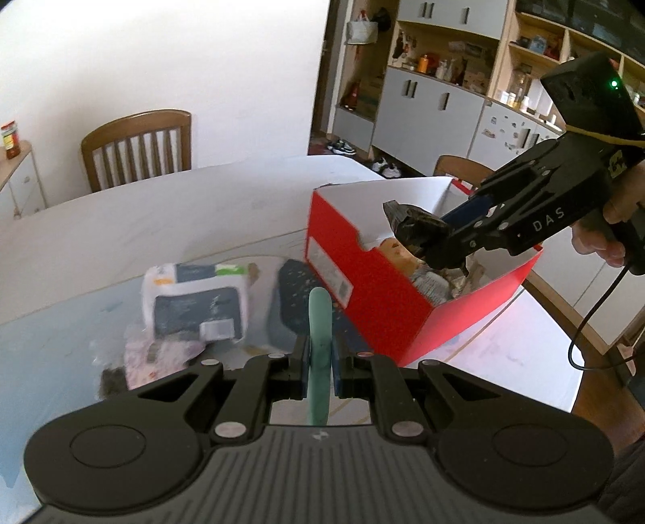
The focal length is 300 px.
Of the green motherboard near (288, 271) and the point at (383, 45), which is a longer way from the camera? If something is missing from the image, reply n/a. n/a
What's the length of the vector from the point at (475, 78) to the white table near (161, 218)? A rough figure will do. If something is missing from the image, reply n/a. 235cm
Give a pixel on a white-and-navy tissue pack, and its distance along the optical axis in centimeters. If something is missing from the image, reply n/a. (198, 302), 29cm
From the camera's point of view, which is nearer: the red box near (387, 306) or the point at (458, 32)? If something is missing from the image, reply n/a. The red box near (387, 306)
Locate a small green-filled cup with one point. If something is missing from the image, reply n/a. n/a
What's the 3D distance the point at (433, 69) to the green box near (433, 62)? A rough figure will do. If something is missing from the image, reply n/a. n/a
